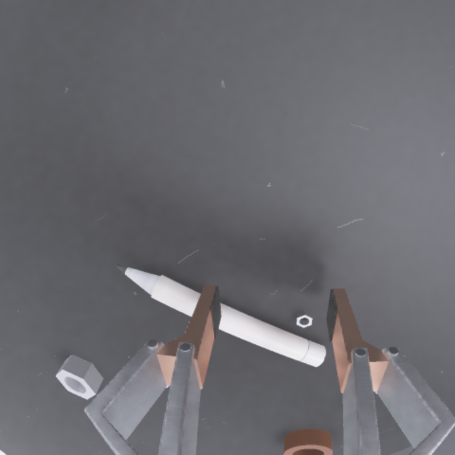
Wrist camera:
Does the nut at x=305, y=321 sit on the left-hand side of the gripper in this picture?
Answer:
Nope.
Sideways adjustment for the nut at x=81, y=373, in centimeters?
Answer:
17.3 centimeters left.
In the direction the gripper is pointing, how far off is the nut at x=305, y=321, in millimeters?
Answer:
18 millimeters.
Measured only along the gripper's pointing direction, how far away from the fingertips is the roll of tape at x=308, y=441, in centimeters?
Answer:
0.6 centimeters.
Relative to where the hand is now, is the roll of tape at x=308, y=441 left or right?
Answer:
Right.
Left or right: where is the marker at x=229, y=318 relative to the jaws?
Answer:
Left.
